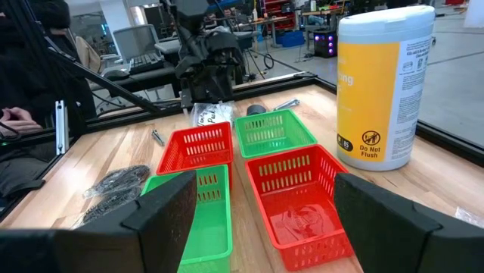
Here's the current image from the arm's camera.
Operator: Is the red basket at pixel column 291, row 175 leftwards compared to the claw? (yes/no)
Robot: no
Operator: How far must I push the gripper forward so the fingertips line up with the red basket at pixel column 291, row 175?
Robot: 222 millimeters
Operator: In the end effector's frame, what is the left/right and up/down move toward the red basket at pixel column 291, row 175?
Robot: right 62 millimeters; down 124 millimeters
